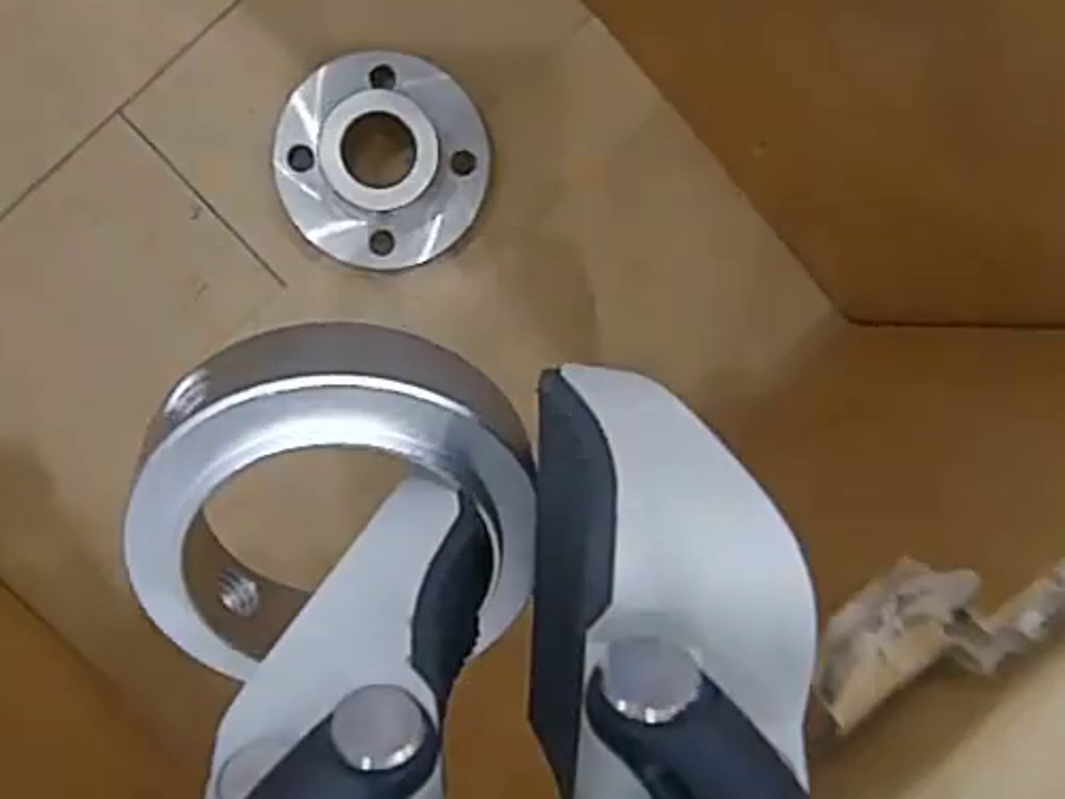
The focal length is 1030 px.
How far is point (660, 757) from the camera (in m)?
0.08
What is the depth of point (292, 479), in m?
0.28
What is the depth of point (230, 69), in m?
0.27
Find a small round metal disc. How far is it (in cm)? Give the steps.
Location: (436, 109)
Opposite edges: (347, 57), (417, 266)
Apparent span = √((417 - 347)² + (266 - 57)²) = 220 px
Real span ≈ 5.8 cm
Distance from the camera = focal length × real span / apparent span = 1030 × 5.8 / 220 = 27.2 cm
